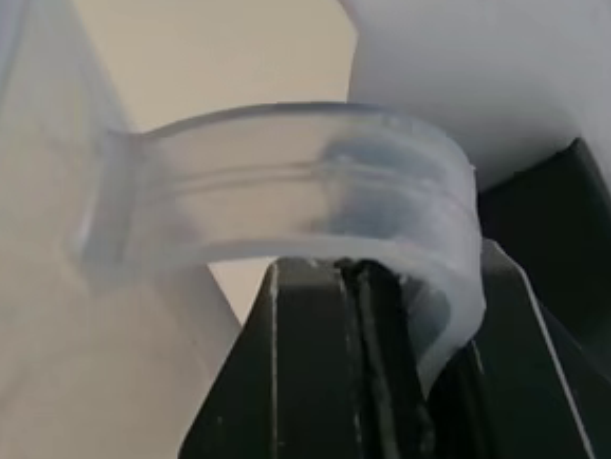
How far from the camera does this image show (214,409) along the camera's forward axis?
62 mm

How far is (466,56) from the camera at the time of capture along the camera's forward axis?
0.77 metres

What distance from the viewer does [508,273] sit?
7.2cm

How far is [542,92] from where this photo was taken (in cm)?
78.6

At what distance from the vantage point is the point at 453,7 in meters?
0.74

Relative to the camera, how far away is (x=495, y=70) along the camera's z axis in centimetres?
77.7

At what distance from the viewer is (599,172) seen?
829mm

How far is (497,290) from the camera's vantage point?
0.07 meters
